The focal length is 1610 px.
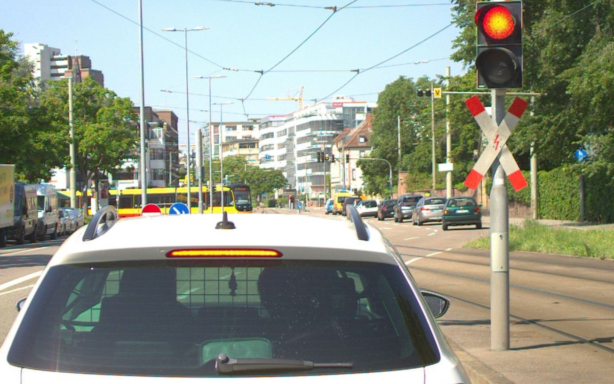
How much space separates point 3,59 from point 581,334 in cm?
5931

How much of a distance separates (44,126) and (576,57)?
26.3 metres

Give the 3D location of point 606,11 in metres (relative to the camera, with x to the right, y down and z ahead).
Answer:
(10.54, -6.33, 57.10)

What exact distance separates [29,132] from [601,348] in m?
62.4

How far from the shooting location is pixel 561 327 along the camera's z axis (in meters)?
16.7

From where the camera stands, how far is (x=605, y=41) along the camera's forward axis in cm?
5645

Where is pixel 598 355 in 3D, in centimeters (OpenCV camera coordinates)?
(247, 137, 1371)

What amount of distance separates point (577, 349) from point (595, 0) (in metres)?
45.4

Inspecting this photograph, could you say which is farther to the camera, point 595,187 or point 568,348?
point 595,187

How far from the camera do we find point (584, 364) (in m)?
13.0

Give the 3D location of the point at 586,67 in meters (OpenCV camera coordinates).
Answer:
(9.49, -4.19, 55.09)

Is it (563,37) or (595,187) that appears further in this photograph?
(595,187)

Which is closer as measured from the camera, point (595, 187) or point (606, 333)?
point (606, 333)

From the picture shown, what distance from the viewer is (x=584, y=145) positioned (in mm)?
60237

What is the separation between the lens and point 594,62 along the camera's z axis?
2183 inches

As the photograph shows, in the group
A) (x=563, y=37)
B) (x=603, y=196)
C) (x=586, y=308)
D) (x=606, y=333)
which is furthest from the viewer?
(x=603, y=196)

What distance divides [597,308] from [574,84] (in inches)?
1729

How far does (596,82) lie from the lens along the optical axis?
53.4m

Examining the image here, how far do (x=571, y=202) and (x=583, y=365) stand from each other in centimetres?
6377

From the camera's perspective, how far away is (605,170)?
2364 inches

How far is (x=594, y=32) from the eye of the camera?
63381 mm

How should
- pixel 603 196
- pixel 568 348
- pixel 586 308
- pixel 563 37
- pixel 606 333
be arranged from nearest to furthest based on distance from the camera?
pixel 568 348 → pixel 606 333 → pixel 586 308 → pixel 563 37 → pixel 603 196

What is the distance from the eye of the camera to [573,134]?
60023 mm
